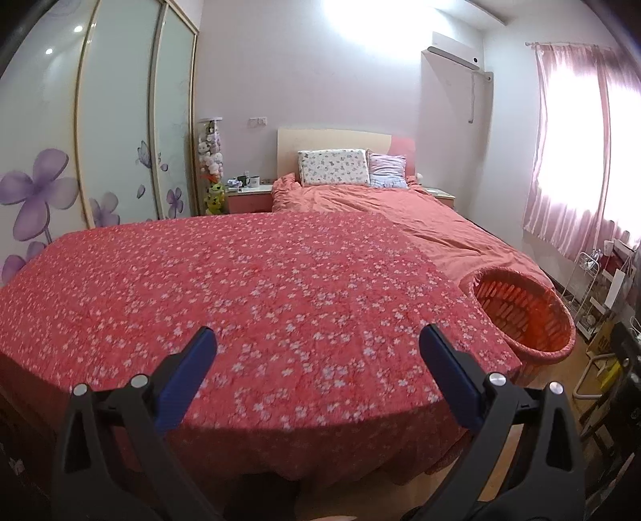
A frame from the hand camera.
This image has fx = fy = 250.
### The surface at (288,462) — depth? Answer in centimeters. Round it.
The depth is 21 centimeters.

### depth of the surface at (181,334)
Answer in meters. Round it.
It's 0.26 meters away.

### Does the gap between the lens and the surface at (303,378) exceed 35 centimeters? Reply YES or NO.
NO

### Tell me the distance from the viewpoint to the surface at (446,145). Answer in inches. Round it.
Looks like 97 inches.

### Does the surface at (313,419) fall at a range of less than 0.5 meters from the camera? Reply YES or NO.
YES

